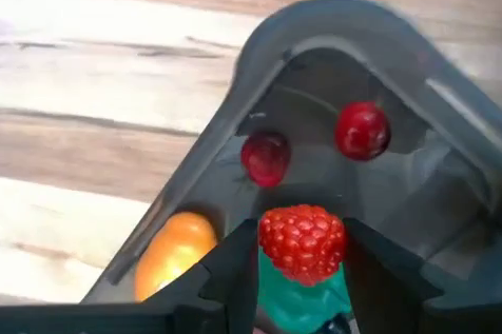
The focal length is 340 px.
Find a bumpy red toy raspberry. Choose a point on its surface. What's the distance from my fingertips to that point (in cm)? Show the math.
Where the fingertips would meet: at (305, 232), depth ≈ 10.9 cm
Bumpy red toy raspberry: at (302, 232), depth ≈ 9.6 cm
Ahead = object depth - fingertip depth = 9.6 - 10.9 = -1.3 cm
Right of the fingertips ≈ -0.2 cm
Down from the fingertips ≈ -0.2 cm
Distance = sqrt(ahead^2 + right^2 + down^2) = sqrt((-1.3)^2 + (-0.2)^2 + (-0.2)^2) = 1.3 cm
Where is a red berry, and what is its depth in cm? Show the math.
Pixel: (363, 126)
Edges: (362, 102), (362, 160)
Span in pixels = 160 - 102 = 58 px
Physical span ≈ 2.3 cm
Depth = focal length * physical span / span in pixels = 340 * 2.3 / 58 = 13.5 cm
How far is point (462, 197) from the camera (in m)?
0.163
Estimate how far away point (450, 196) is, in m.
0.164
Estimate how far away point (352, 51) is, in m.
0.143
